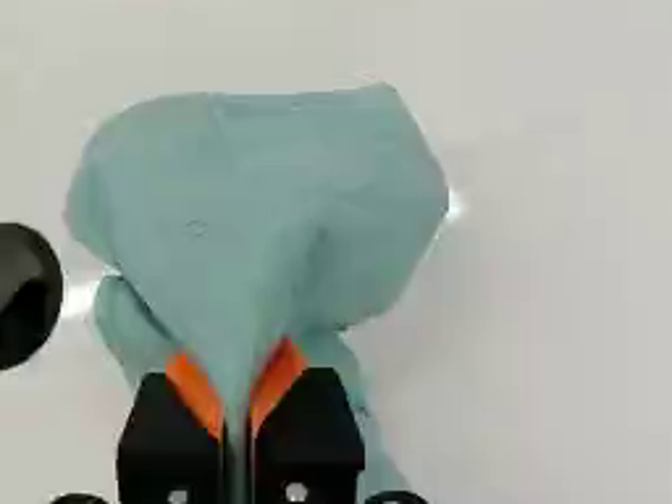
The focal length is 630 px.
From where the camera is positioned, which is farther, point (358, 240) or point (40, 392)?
point (40, 392)

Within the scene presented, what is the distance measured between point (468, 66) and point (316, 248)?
207mm

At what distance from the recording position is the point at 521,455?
303 millimetres

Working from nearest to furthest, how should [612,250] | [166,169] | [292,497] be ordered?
[292,497]
[166,169]
[612,250]

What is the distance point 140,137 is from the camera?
168mm

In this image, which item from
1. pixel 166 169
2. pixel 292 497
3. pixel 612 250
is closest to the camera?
pixel 292 497

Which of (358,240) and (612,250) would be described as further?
(612,250)

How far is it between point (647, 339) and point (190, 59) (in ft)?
0.91

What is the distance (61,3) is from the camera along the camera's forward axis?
0.38 m

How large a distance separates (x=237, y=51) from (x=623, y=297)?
0.774 feet

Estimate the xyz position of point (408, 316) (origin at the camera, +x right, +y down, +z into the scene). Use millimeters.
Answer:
(34, 32, 321)

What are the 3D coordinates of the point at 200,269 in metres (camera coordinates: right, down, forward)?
(-0.035, 0.004, 0.157)

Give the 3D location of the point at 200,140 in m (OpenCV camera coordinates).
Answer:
(-0.037, -0.031, 0.169)

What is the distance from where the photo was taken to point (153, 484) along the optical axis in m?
0.12

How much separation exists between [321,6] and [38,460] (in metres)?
0.30

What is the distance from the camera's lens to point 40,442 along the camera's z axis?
33.6 centimetres

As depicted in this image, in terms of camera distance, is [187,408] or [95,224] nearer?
[187,408]

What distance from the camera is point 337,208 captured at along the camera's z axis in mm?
172

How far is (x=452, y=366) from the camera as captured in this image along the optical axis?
31.4 centimetres

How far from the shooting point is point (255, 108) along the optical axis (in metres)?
0.18

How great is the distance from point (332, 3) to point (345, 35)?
0.84 inches

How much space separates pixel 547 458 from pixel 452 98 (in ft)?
0.58

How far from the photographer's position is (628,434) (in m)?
0.30
